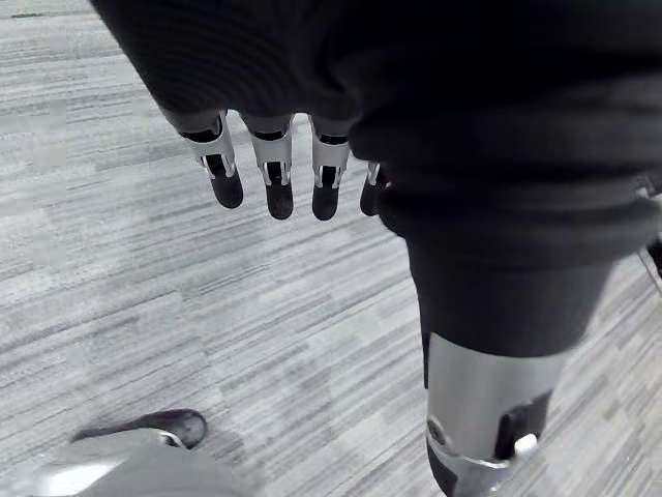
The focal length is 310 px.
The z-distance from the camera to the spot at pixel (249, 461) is 0.52 m.
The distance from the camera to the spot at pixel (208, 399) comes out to 0.52 m.
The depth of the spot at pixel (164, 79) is 0.07 m.
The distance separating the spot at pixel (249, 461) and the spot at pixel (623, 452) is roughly 1.00 m.
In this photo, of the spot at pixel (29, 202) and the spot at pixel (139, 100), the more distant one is the spot at pixel (139, 100).
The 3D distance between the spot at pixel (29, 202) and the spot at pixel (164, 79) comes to 0.65 m.
